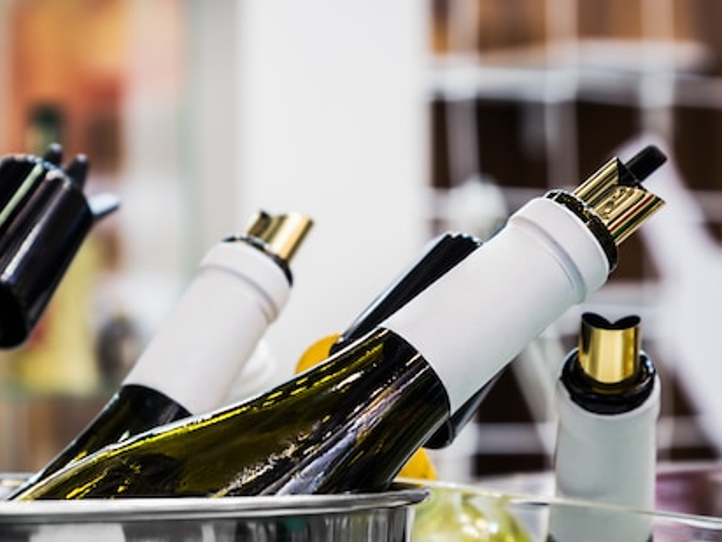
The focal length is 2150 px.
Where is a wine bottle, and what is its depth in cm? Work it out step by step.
Location: (388, 363)
Edge pixels: (25, 495), (656, 206)
Apparent size = sqrt((656 - 25)^2 + (495 - 206)^2) = 694 px
Actual size ≈ 19.5 cm
Distance = focal length * actual size / apparent size = 2150 * 19.5 / 694 = 60.4 cm
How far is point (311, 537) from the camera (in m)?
0.539
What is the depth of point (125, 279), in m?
2.597
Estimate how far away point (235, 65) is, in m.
2.462
